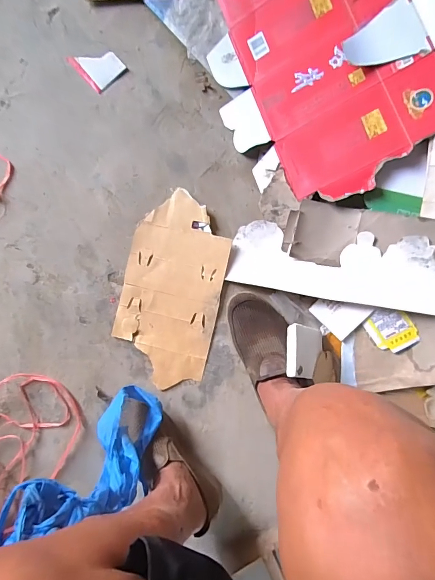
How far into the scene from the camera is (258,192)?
68.7 centimetres

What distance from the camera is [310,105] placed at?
2.138ft

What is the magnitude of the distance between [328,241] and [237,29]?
468 millimetres

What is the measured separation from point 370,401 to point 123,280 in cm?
56.8

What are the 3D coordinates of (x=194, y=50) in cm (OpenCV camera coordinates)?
(-4.7, -49.2, 72.3)

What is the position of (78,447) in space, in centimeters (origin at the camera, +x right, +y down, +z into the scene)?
(-27.1, 30.6, 68.2)

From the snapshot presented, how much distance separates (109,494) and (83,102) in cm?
72.4

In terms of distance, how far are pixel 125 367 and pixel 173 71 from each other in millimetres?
610

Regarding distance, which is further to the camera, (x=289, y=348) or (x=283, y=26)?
(x=283, y=26)

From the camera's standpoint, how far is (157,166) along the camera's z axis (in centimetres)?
70.4

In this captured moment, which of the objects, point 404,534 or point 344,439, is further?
point 344,439

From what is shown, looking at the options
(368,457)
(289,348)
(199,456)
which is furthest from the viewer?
(199,456)

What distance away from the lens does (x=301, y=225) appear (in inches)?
25.52

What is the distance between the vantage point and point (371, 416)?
187 mm

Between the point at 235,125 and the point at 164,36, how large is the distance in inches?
9.87

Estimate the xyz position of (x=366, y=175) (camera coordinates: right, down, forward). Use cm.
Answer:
(25.2, -19.4, 59.4)

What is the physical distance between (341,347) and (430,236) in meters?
0.237

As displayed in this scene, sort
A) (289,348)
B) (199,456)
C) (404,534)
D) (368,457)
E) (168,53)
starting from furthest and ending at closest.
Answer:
(168,53)
(199,456)
(289,348)
(368,457)
(404,534)

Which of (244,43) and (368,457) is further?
(244,43)

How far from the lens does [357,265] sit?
2.047 feet

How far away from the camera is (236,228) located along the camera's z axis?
68.2cm

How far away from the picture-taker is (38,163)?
2.368 ft

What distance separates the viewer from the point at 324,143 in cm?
64.5
